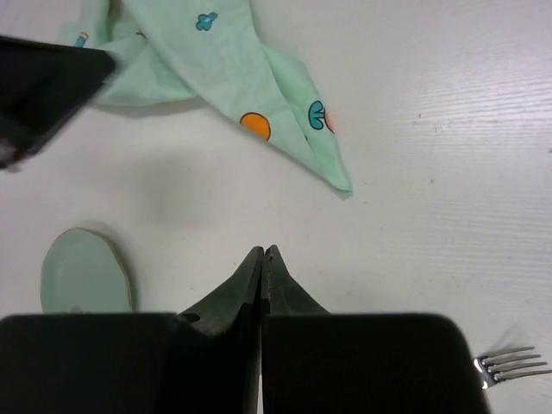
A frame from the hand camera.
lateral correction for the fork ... 187 millimetres right.
